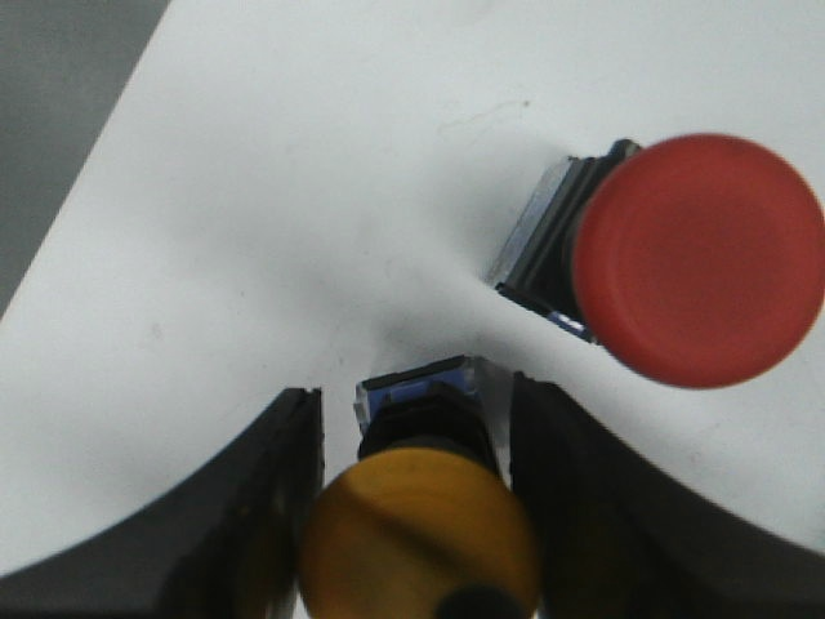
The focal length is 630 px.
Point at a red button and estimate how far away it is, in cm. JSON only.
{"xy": [700, 250], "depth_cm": 9.5}
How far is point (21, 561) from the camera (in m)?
0.169
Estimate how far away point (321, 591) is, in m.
0.090
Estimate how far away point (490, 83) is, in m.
0.166
